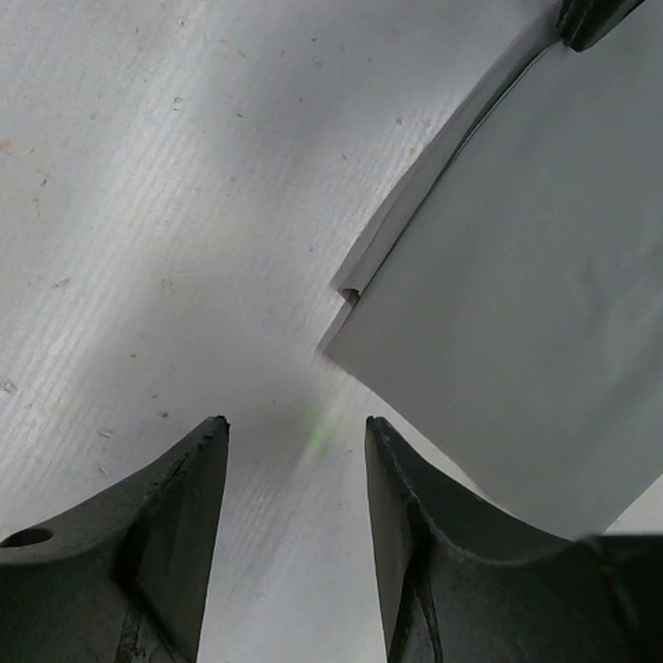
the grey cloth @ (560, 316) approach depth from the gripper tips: 54 millimetres
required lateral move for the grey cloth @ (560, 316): right
